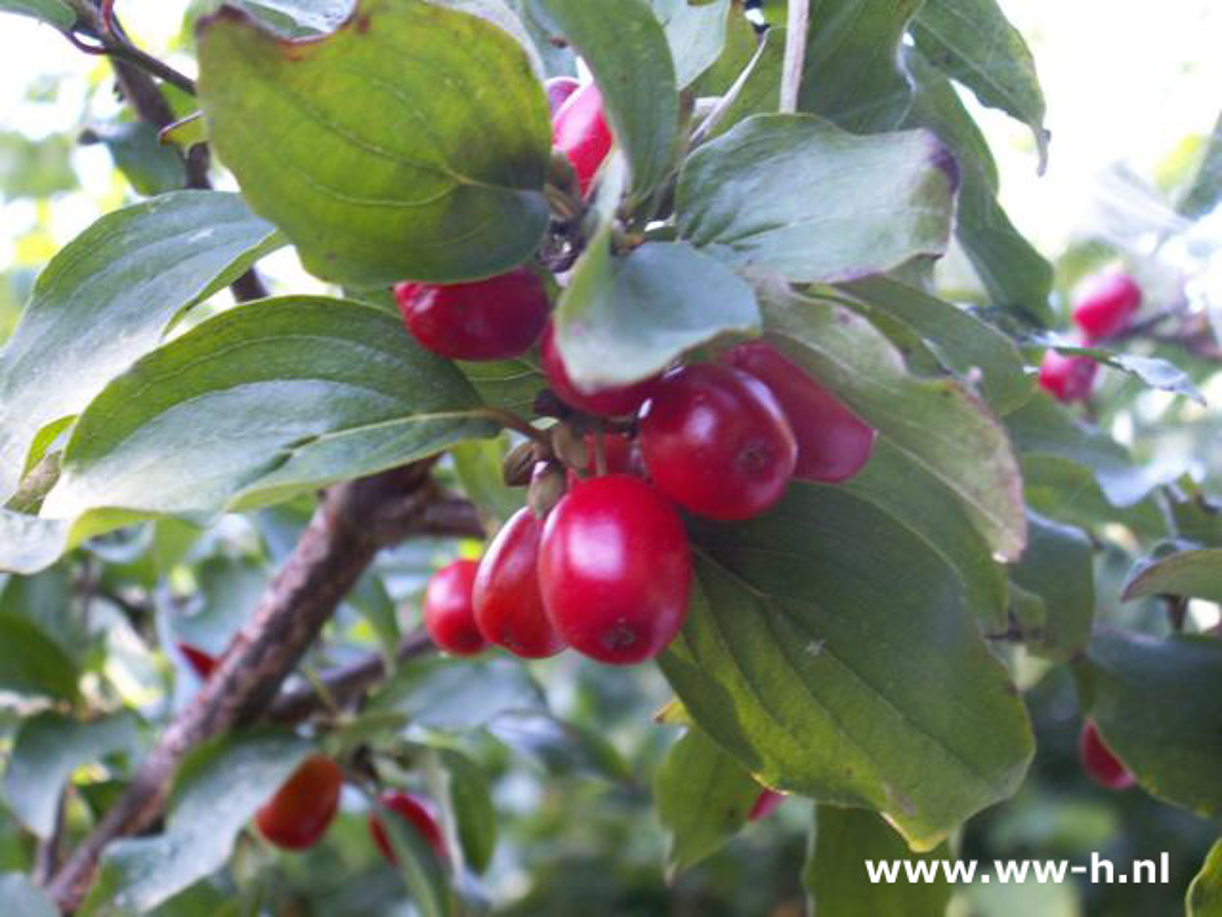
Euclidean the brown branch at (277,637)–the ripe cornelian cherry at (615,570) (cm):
11.9
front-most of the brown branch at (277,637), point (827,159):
point (827,159)
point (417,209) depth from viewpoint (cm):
18.3
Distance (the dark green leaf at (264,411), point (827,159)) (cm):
5.6
